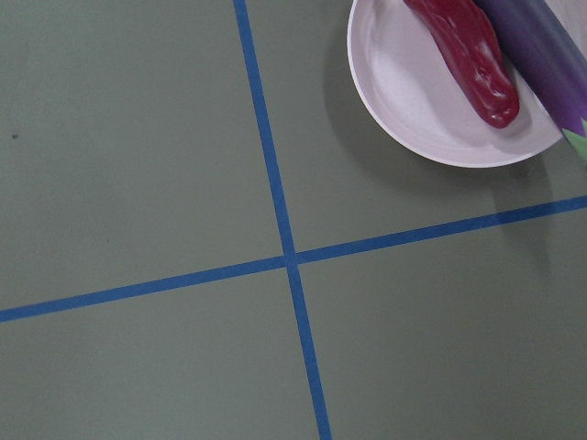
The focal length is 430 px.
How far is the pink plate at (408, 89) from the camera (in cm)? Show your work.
Real span ≈ 16.8 cm
Opposite edges: (347, 38), (534, 155)
Span in the image = √((534 − 347)² + (155 − 38)²) = 221 px
Depth = focal length × real span ÷ span in the image = 430 × 16.8 ÷ 221 = 32.7 cm
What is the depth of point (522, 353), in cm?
35.2
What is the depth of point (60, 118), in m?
0.372
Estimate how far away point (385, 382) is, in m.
0.357
